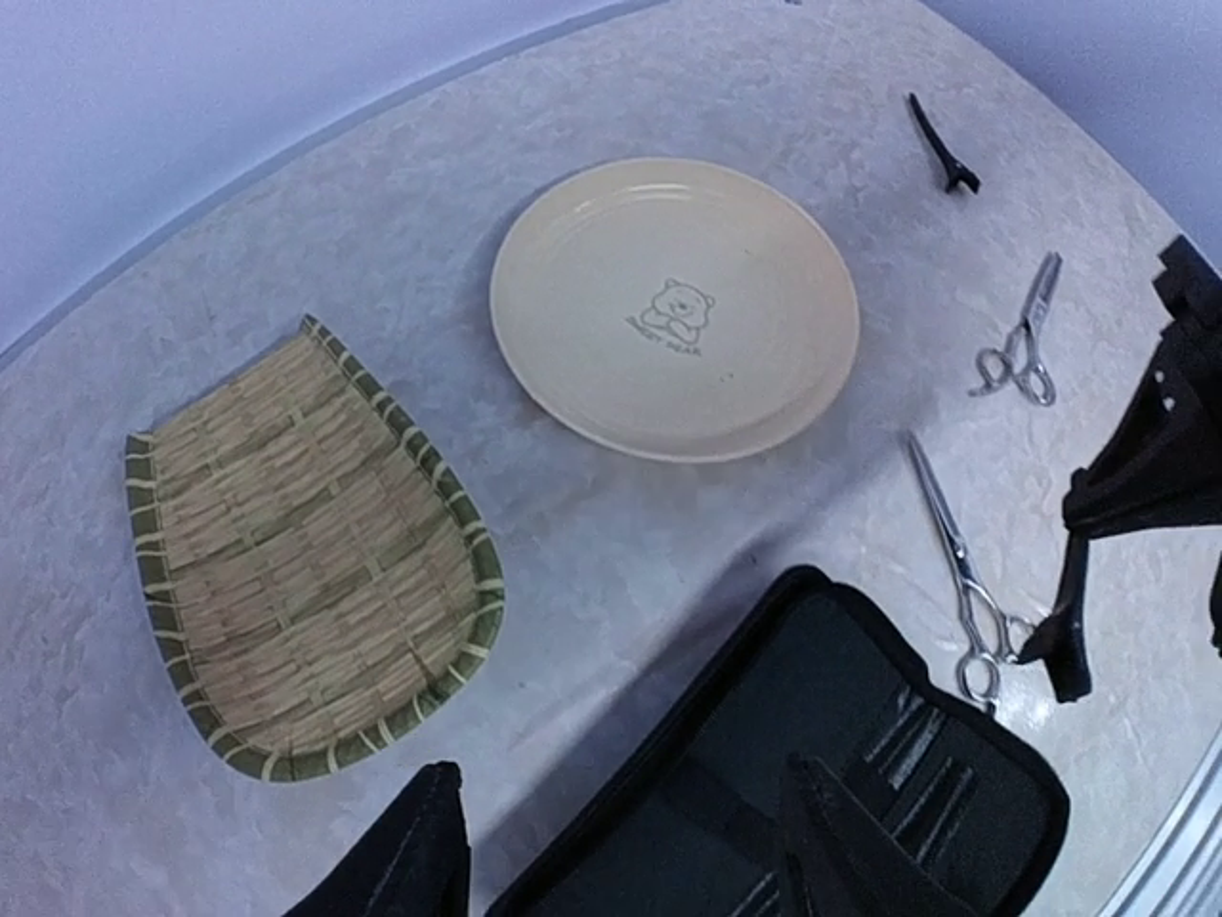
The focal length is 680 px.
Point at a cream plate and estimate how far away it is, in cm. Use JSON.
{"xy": [676, 304], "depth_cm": 37.0}
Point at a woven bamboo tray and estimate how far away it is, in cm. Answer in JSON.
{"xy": [319, 568], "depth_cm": 30.6}
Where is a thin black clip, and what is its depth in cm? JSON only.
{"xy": [957, 172], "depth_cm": 42.0}
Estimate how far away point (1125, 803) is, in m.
0.27
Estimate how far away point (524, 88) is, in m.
0.45
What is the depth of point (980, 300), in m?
0.39
